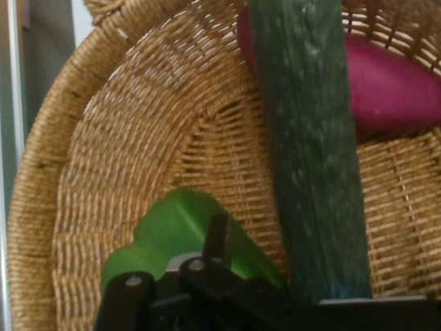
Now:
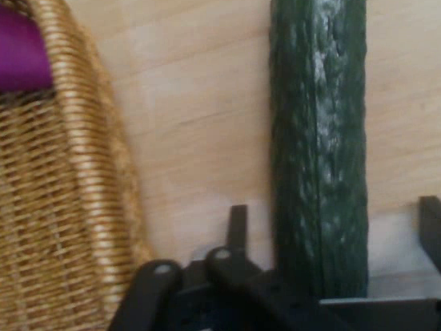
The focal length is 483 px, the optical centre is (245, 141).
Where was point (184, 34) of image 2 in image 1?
out of view
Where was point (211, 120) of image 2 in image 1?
out of view
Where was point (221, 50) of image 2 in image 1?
out of view
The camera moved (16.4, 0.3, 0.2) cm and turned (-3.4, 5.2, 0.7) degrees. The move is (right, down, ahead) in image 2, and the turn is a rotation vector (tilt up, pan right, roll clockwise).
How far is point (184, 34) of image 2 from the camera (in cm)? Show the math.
Match in image 1: out of view, so can't triangulate
Depth by eye ≈ 24.1 cm
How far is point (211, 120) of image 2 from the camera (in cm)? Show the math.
Match in image 1: out of view, so can't triangulate
Depth by eye ≈ 23.4 cm
